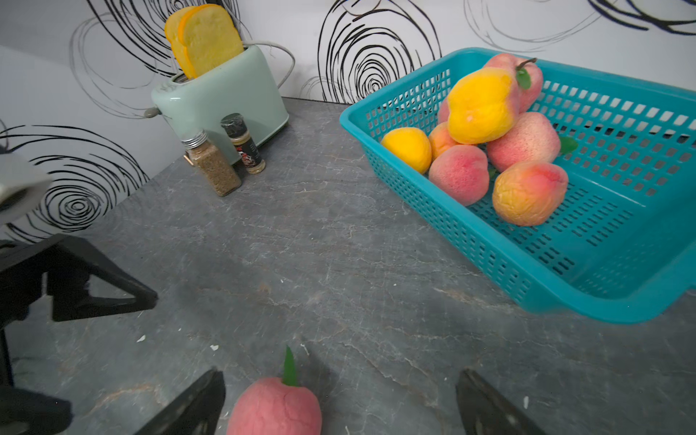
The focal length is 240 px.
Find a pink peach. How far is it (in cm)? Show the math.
Position in the image: (460, 175)
Endpoints: (441, 154), (487, 189)
Apparent size = √((487 - 441)² + (189 - 154)²) = 58 px
Actual size ≈ 6.7 cm
Depth = focal length × actual size / apparent size = 240 × 6.7 / 58 = 27.7 cm
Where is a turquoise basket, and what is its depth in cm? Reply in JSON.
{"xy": [607, 261], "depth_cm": 25.0}
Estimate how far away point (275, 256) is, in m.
0.360
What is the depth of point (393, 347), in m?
0.252
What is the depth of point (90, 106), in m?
0.528
